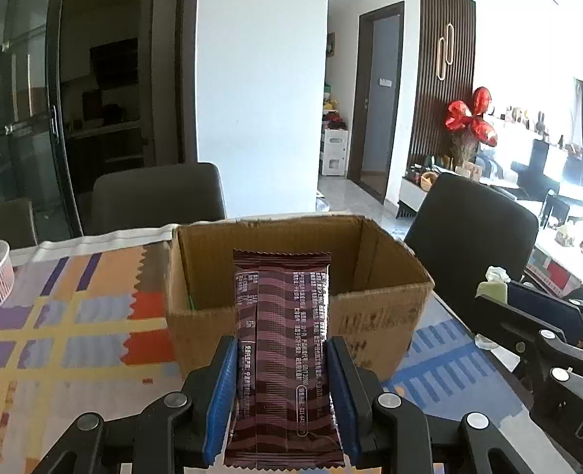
Query: Please give distance of the spot at pixel (503, 188) from the spot at pixel (246, 142). Answer in metres.
Result: about 2.81 m
Query: Please give distance of the spot at pixel (87, 82) from the spot at pixel (301, 72). Answer in metres.
Result: about 2.81 m
Query: Please give distance of the spot at pixel (192, 95) from the spot at pixel (337, 226). Answer in metres.
Result: about 1.13 m
Query: does the spot at pixel (40, 185) exceed 0.69 m in distance from the camera
(yes/no)
Result: yes
Query: What's nearer the camera in this picture, the spot at pixel (301, 72) or the spot at pixel (503, 188)?
Result: the spot at pixel (301, 72)
